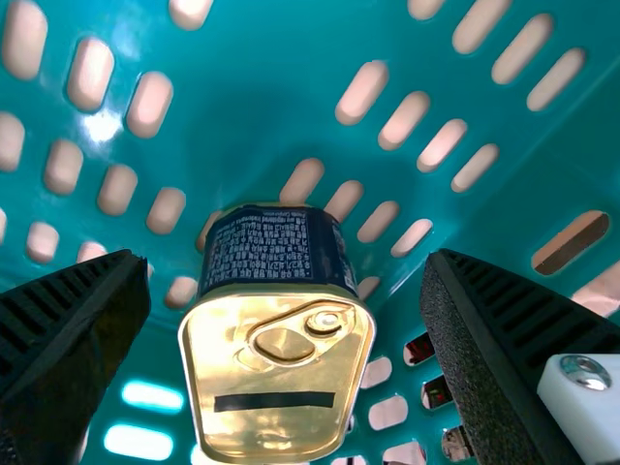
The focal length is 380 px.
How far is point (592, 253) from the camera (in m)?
0.11
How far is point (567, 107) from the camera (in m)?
0.13
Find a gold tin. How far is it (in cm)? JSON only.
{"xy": [274, 351], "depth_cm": 11.6}
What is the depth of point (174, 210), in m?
0.14
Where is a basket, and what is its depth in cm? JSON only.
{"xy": [444, 123], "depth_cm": 13.1}
